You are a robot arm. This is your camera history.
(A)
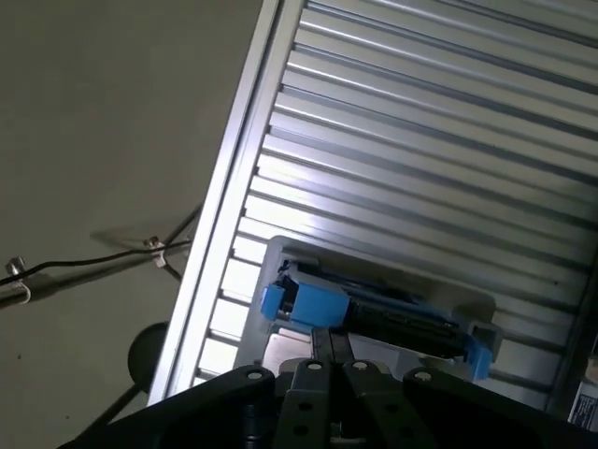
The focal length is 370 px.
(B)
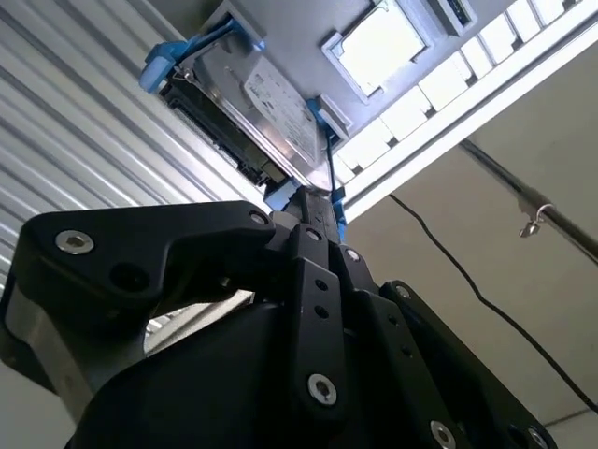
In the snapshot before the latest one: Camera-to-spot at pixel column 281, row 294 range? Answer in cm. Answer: 18.4 cm
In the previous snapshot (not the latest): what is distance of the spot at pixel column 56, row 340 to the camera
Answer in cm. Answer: 116.7 cm
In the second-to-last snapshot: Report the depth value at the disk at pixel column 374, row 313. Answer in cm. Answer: 18.9 cm
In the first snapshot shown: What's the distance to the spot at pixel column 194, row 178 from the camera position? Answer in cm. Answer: 114.6 cm
